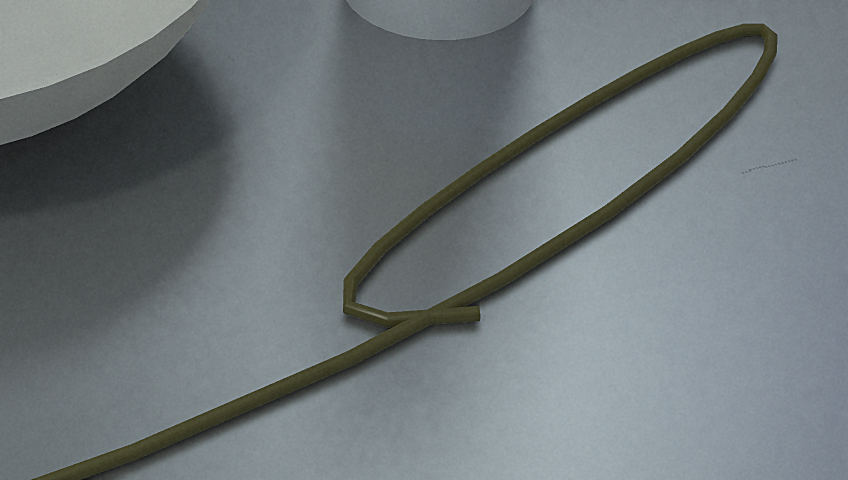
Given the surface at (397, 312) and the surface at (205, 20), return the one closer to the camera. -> The surface at (397, 312)
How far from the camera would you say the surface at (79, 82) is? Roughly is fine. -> 18 in
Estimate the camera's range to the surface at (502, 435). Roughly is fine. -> 17 in
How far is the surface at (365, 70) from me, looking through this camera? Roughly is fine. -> 21 in
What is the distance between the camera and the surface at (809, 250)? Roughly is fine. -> 19 in
